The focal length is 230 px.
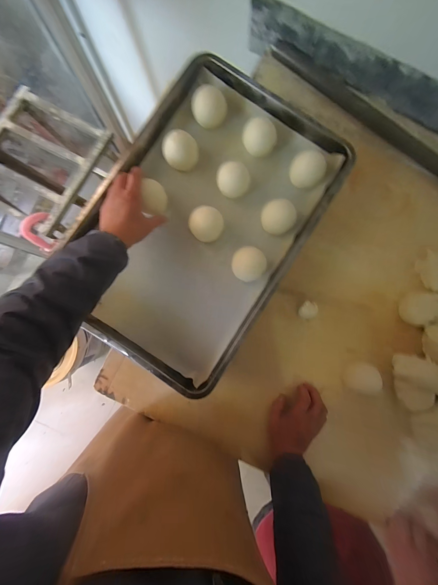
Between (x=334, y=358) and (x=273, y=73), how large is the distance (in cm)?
71.4

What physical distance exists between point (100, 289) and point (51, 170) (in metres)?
0.92

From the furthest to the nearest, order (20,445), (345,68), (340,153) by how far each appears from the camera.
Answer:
(20,445) > (345,68) > (340,153)

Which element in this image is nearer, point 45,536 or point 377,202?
point 45,536

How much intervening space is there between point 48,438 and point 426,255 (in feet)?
5.66

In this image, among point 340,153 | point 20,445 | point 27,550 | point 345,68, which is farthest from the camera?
point 20,445

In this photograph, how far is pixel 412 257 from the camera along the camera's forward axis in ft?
1.91

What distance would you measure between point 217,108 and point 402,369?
696 millimetres

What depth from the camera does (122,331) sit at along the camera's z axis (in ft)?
1.54

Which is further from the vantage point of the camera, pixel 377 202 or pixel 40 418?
pixel 40 418

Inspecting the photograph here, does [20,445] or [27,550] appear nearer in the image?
[27,550]

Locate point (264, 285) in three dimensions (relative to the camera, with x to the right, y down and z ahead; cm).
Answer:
(9.2, -1.3, 47.7)

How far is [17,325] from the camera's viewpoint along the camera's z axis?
0.952ft

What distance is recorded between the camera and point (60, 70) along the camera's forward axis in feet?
2.73

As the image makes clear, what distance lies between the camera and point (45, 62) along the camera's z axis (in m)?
0.79

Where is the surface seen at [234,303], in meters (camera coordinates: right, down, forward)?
(0.032, 0.023, 0.482)

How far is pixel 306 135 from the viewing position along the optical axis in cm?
50.2

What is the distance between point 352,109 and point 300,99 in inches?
4.99

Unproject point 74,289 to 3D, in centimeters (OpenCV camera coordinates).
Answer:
(-21.2, -0.4, 34.5)

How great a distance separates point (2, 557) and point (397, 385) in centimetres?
65.4

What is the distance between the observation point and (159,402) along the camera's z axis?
0.51 m

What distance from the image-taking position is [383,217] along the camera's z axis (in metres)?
0.58

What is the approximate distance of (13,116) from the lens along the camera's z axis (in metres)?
0.59
